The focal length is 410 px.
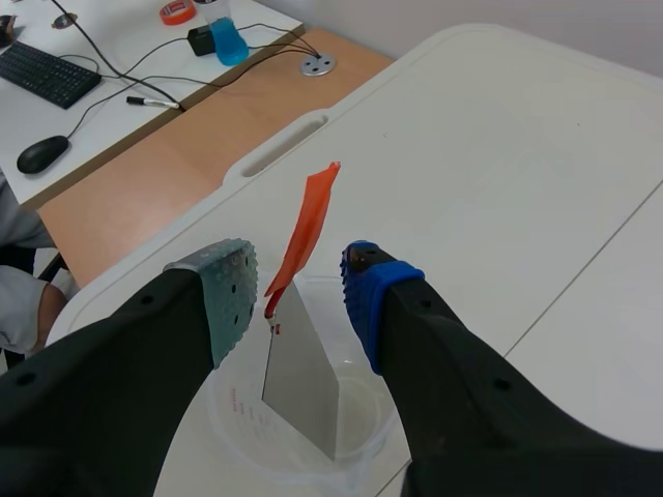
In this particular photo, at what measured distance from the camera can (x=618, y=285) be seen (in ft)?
0.89

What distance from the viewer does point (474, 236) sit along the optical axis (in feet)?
1.01

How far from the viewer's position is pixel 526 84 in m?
0.39

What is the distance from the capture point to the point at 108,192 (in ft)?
2.41

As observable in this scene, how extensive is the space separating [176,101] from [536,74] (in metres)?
0.70

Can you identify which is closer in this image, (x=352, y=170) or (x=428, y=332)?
(x=428, y=332)

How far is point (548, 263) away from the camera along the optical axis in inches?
11.33

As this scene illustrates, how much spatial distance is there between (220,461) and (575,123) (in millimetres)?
385

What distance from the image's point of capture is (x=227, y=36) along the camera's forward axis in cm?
84.5

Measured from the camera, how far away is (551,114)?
36.2cm

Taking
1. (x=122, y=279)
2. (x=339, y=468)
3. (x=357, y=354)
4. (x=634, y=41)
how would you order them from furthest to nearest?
(x=634, y=41) > (x=122, y=279) > (x=357, y=354) > (x=339, y=468)

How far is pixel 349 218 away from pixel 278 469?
18.9 cm

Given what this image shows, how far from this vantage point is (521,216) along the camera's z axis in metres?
0.31

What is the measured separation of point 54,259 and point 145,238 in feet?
3.61

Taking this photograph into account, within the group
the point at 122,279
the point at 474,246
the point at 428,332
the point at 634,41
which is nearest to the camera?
the point at 428,332

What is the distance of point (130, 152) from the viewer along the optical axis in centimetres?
78.6

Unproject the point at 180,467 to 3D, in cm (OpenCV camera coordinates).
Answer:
(-9.9, 14.0, 25.3)

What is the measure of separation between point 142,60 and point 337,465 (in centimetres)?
101.5

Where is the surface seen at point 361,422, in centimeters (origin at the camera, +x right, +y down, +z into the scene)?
(1.5, 10.9, 25.0)

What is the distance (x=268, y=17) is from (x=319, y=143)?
2.419 feet

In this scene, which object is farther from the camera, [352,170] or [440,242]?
[352,170]

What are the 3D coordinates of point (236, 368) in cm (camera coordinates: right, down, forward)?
(-7.0, 8.5, 28.2)

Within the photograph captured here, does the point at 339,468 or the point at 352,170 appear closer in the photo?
the point at 339,468
